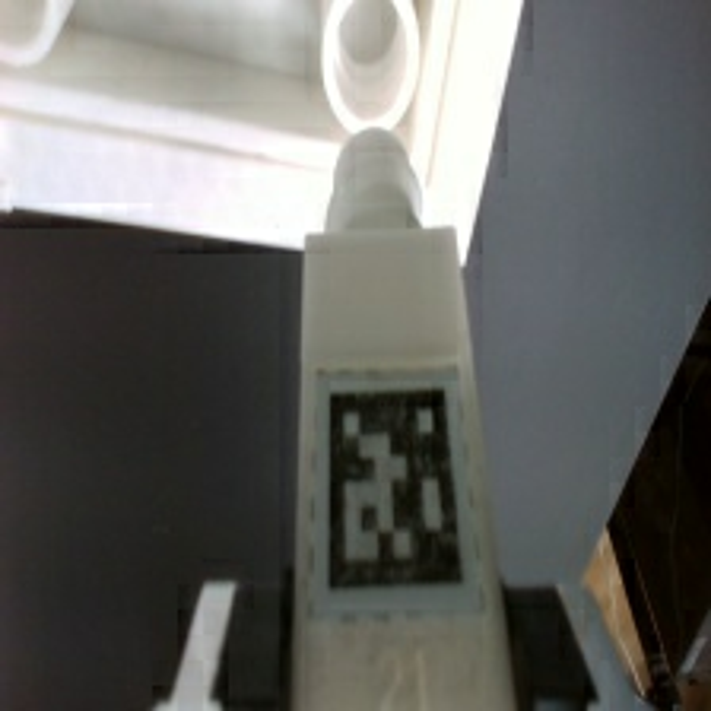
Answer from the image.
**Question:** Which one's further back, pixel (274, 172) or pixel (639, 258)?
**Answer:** pixel (639, 258)

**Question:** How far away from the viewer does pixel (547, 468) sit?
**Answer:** 12.1 in

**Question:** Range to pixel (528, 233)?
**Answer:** 9.4 in

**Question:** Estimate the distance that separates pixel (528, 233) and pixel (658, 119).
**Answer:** 2.4 in

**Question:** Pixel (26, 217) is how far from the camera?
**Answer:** 8.4 in

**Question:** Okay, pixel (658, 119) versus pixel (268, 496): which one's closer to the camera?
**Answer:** pixel (658, 119)

